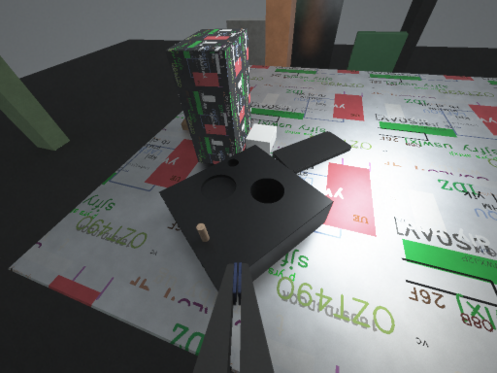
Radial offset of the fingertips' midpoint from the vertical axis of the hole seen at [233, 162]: 7.5 inches
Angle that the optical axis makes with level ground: 47 degrees
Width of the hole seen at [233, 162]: 0.7 inches
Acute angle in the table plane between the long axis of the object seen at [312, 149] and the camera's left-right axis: 28 degrees
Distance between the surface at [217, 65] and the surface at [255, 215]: 7.5 inches
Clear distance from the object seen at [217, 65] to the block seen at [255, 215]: 0.8 inches
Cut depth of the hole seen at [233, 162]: 0.4 inches
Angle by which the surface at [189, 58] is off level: 90 degrees
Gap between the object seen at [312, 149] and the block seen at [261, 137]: 0.2 inches
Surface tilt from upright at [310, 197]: 90 degrees
